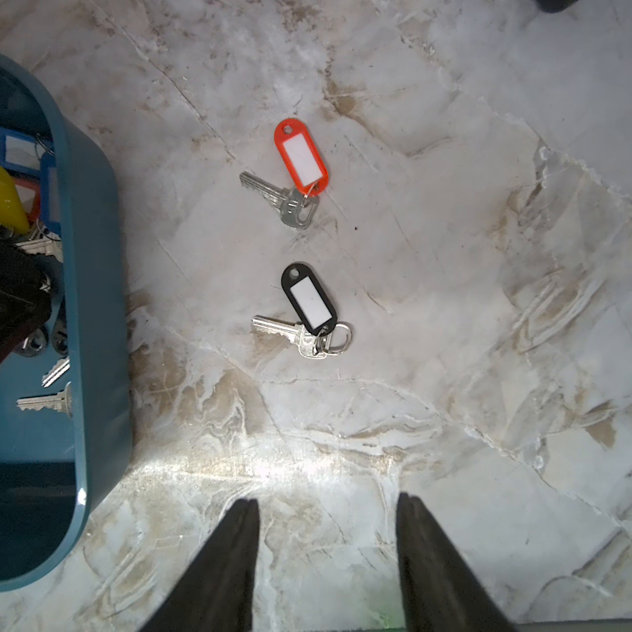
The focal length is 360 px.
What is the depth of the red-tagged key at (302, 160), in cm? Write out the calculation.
Actual size ≈ 5.0 cm
Edge pixels: (283, 120), (319, 194)
Apparent size = √((319 - 283)² + (194 - 120)²) = 82 px
Depth = focal length × actual size / apparent size = 360 × 5.0 / 82 = 22.0 cm
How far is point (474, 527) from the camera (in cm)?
24.0
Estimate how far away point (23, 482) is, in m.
0.233
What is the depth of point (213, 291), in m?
0.233
